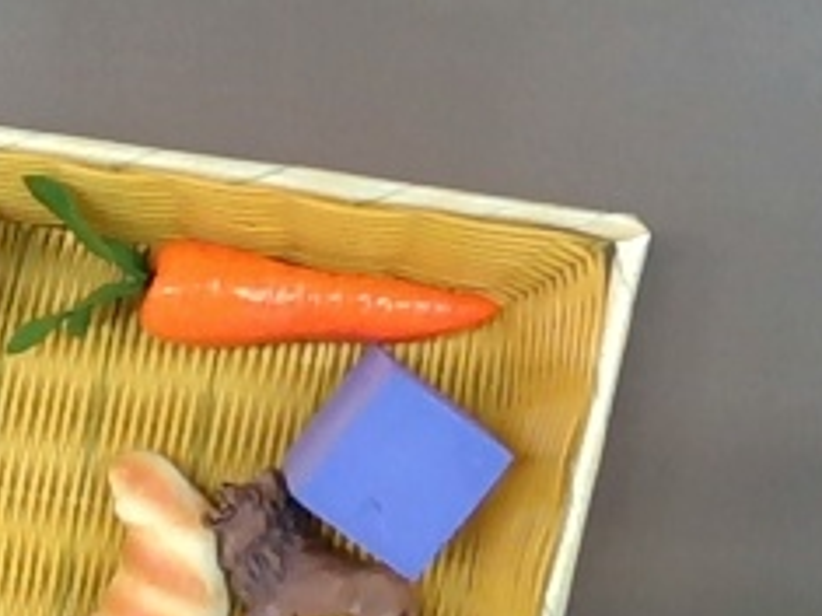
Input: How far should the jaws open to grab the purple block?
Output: 6.8 cm
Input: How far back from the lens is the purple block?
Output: 50.5 cm
